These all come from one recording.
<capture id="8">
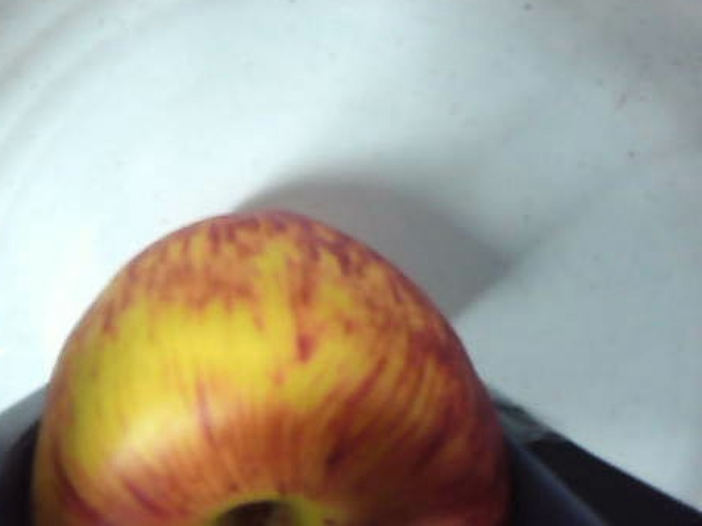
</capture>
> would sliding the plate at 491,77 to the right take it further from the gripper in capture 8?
Yes
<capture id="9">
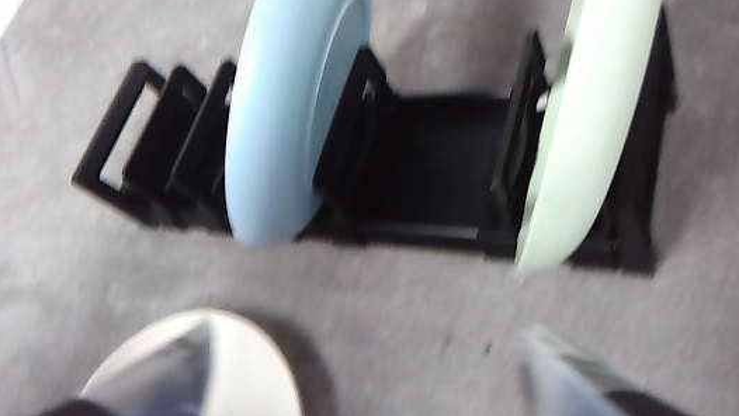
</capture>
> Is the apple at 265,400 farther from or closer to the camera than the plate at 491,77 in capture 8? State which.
Closer
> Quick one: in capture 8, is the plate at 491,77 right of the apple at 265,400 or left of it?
Right
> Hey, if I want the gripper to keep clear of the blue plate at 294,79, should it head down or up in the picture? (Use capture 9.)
Down
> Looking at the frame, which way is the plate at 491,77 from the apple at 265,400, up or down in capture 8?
Up
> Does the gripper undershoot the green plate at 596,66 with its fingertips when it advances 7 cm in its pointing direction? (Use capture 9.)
Yes
